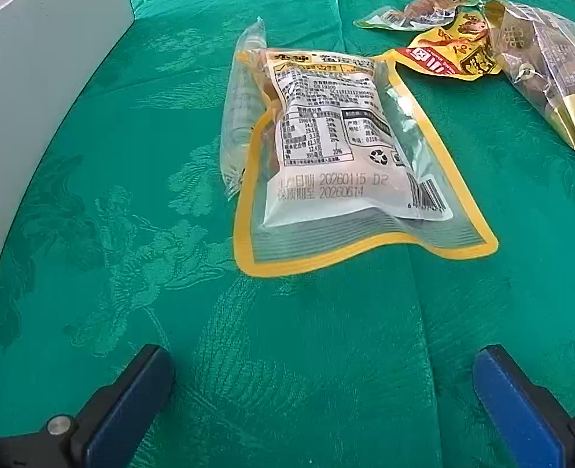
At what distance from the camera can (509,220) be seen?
135 millimetres

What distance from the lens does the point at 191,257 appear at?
13.8cm

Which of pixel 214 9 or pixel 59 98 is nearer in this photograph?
pixel 59 98

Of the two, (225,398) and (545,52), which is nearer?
(225,398)

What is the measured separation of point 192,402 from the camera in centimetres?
10.6

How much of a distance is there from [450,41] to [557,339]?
0.206 meters

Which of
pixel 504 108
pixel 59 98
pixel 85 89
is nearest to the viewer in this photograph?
pixel 504 108

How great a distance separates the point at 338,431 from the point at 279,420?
0.062ft

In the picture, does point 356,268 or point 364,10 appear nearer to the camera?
point 356,268

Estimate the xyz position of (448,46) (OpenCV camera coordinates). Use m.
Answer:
(0.106, -0.130, 0.200)

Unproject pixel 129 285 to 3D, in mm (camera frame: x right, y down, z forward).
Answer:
(-64, 20, 133)

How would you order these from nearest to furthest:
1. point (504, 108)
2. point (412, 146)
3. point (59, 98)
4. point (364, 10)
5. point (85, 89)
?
point (412, 146) < point (504, 108) < point (59, 98) < point (85, 89) < point (364, 10)

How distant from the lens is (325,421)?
0.099 metres

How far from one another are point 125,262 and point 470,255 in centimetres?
13.7

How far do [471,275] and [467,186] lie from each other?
4.7 centimetres

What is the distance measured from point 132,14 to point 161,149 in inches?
9.92

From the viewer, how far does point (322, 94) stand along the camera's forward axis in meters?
0.150

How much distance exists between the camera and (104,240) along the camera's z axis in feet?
0.482

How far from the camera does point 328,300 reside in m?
0.123

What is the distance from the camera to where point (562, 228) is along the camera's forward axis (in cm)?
13.1

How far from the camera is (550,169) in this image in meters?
0.152

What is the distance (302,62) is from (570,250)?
0.159 meters

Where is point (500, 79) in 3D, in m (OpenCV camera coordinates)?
(0.148, -0.113, 0.203)
